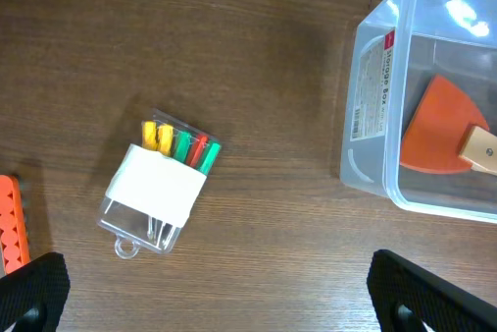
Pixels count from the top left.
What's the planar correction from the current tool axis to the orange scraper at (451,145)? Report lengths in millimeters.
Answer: 228 millimetres right and 56 millimetres down
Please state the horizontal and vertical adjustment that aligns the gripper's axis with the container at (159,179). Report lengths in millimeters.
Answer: 51 millimetres left and 62 millimetres down
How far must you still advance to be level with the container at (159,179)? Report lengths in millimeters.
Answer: 159 millimetres
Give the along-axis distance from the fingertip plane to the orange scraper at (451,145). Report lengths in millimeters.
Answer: 214 millimetres
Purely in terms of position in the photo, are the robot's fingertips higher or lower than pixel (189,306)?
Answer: higher
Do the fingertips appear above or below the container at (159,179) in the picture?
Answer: below
